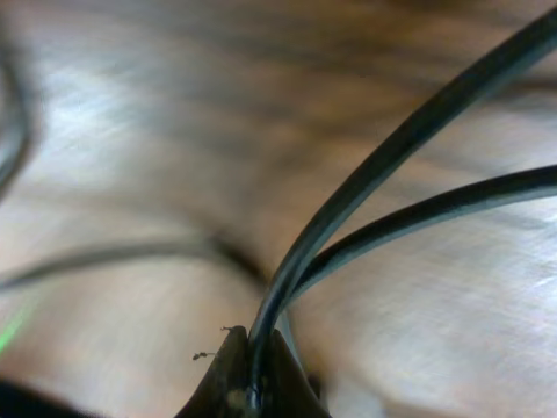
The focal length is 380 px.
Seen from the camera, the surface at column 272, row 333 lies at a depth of 3.4 inches.
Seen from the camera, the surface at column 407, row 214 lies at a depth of 2.9 inches.
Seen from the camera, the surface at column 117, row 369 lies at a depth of 7.9 inches.
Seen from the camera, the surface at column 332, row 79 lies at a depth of 2.4 inches.
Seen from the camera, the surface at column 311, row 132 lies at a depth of 2.7 inches.
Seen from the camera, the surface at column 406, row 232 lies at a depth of 3.0 inches.
